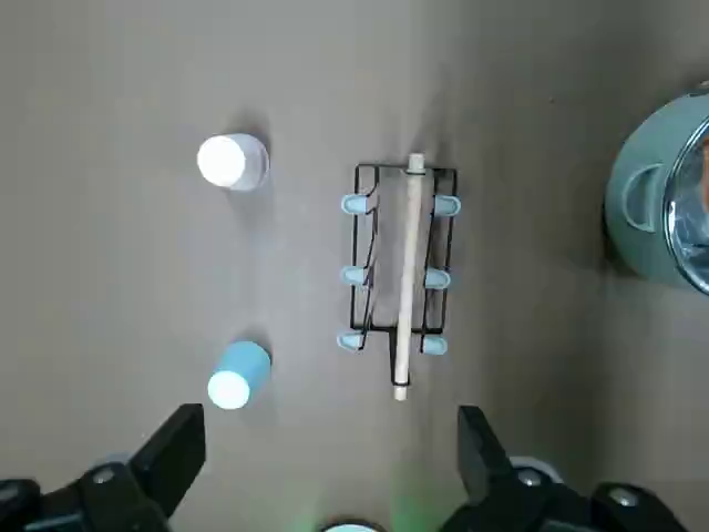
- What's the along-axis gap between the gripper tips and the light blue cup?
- 392 mm
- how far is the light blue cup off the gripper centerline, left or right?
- 149 mm to the left
